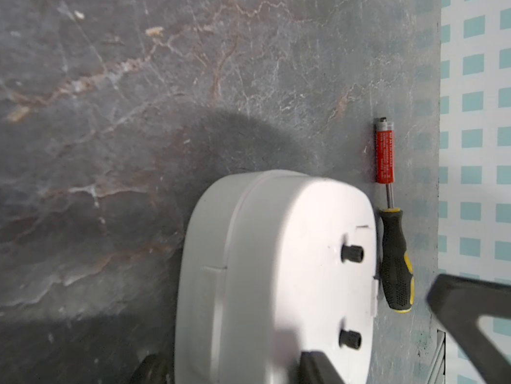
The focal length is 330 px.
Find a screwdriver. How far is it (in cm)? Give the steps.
Location: (396, 272)
Edge pixels: (377, 121), (399, 312)
Size in pixels = √((399 - 377)² + (312 - 121)²) = 192 px
Actual size ≈ 15.5 cm
Depth = focal length · actual size / size in pixels = 330 · 15.5 / 192 = 26.6 cm
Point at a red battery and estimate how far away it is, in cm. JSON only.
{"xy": [383, 126], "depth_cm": 27.0}
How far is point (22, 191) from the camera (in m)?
0.075
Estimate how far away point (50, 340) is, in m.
0.081
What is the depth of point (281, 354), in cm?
8.8
